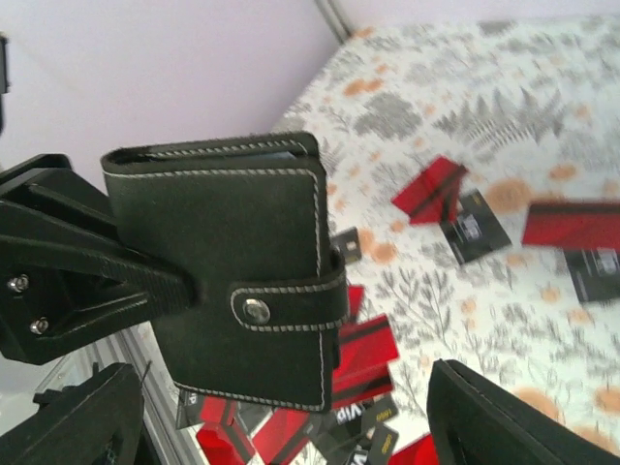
### Sliding the black card at (611,276) straight sideways out of the frame, which way is the longer trip, right or left?
Left

### Would turning the camera left swing it toward or away from the black card at (611,276)?
Away from

### Moving sideways at a steady speed, the red card at (568,225) would exit the picture slowest by heading which way, left or right?
Left

